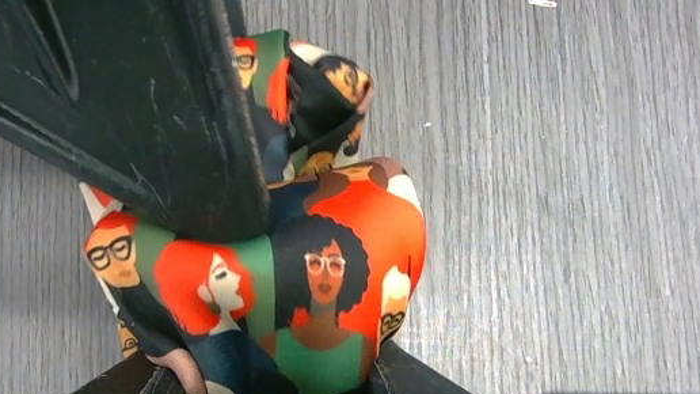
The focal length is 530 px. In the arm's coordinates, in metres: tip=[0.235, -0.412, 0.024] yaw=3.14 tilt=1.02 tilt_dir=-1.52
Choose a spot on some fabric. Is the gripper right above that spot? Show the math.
Fabric: at (269, 325)
Spot straight below the gripper: (275, 318)
Offset right in the image ≈ 0.004 m
Offset up in the image ≈ -0.002 m
Image right, in the arm's axes = (cos(yaw), sin(yaw)) = (cos(3.14), sin(3.14)) = (-1.000, 0.002)
Image up, in the arm's axes = (-sin(yaw), cos(yaw)) = (-0.002, -1.000)
Move = offset right * image right + offset up * image up = 0.004 * (-1.000, 0.002) + (-0.002) * (-0.002, -1.000) = (-0.004, 0.002) m
Target = tip + move = (0.235, -0.412) + (-0.004, 0.002) = (0.231, -0.410) m
Distance to move = sqrt((-0.004)^2 + 0.002^2) = 0.004 m
Lined up (within 0.02 m)? 0.004 < 0.02, so yes
